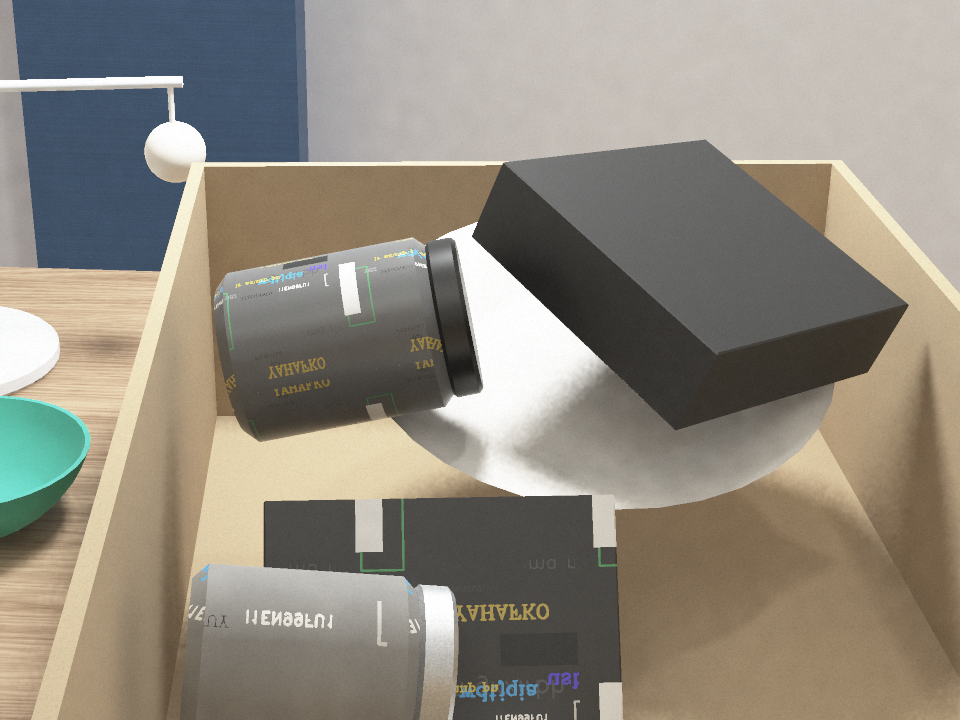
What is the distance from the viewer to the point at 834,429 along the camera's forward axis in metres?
1.04

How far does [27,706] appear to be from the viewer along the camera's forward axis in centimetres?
79.4

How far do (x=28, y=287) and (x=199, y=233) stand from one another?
356 millimetres

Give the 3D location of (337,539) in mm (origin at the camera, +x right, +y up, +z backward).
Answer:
(-63, -79, -737)

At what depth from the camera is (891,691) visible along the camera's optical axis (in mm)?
812

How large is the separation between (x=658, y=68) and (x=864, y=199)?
2.07m

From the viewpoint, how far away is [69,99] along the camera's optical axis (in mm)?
2723

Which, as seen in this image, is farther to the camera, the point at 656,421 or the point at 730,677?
the point at 656,421

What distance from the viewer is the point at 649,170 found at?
87.8 centimetres

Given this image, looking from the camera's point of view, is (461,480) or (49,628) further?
(461,480)

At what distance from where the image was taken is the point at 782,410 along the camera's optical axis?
86.9 centimetres

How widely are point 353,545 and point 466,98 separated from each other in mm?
2338

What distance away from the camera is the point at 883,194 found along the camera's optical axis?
3.10 metres

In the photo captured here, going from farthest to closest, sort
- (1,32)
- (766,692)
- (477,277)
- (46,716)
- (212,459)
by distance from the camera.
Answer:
1. (1,32)
2. (212,459)
3. (477,277)
4. (766,692)
5. (46,716)

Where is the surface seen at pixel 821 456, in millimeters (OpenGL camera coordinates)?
(212, -60, -1038)

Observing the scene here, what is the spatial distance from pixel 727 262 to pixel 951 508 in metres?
0.17

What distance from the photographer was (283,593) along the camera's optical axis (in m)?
0.64
